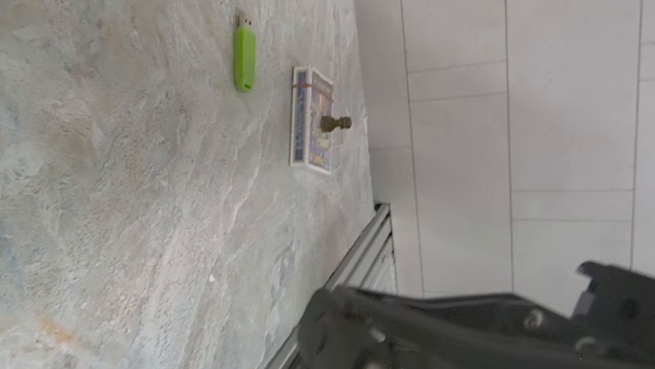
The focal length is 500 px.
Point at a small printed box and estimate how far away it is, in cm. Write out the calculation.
Position in the image: (311, 144)
Opposite edges: (312, 169), (315, 69)
Size in pixels = √((315 − 312)² + (169 − 69)²) = 100 px
Actual size ≈ 8.6 cm
Distance = focal length × actual size / size in pixels = 500 × 8.6 / 100 = 43.0 cm
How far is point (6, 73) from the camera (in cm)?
20.8
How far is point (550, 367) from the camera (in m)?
0.122
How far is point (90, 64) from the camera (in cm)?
24.9
